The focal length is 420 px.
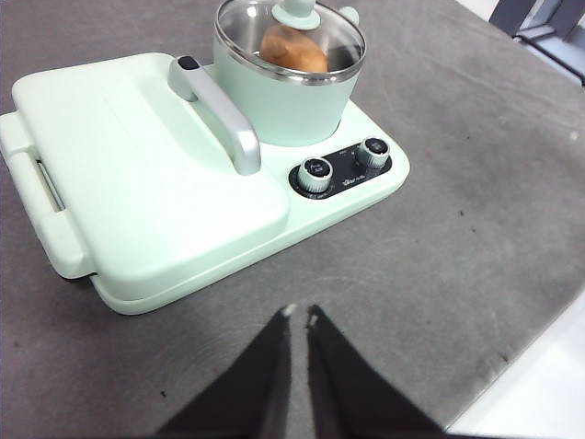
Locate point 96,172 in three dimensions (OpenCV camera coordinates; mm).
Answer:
(-158, -38, 342)

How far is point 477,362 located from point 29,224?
1.466ft

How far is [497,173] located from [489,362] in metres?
0.292

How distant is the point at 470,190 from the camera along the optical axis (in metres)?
0.557

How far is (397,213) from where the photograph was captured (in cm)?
50.5

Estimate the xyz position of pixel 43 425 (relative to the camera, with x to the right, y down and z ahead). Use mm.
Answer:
(-180, 149, 305)

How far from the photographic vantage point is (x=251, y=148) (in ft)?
1.161

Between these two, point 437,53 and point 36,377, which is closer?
point 36,377

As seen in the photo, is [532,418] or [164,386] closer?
[164,386]

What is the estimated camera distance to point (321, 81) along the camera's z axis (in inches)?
15.54

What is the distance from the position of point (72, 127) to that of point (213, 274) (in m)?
0.177

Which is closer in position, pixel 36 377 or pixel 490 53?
pixel 36 377

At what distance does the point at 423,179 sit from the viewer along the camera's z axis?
55.1cm

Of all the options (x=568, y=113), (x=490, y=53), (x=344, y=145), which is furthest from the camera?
(x=490, y=53)

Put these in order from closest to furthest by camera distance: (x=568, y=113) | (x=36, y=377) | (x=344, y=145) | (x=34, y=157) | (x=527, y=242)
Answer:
(x=36, y=377) → (x=34, y=157) → (x=344, y=145) → (x=527, y=242) → (x=568, y=113)

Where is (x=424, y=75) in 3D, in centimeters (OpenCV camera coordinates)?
(22.7, -24.7, 71.6)

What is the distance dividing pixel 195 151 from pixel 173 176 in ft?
0.116

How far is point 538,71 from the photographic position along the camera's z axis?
32.00 inches

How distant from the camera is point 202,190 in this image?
350 millimetres

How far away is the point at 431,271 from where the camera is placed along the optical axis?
1.513 ft

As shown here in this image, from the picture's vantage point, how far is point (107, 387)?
1.078 feet

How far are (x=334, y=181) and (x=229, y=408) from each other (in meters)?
0.371

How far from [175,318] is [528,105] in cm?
68.7
